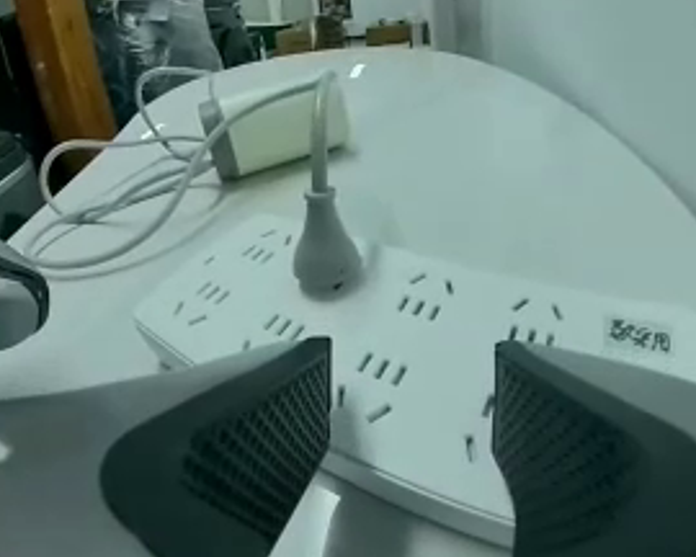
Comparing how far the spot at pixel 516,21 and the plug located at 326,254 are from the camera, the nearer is the plug located at 326,254.
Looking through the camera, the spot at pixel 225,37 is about two thousand one hundred sixty-seven millimetres away.
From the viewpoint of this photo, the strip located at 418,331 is one hundred forty-four millimetres away.
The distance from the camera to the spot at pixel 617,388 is sixty-eight millimetres.
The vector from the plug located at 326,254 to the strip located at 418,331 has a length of forty-seven millimetres.
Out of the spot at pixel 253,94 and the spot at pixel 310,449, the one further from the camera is the spot at pixel 253,94.
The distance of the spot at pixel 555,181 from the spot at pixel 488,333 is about one hundred sixty-six millimetres.
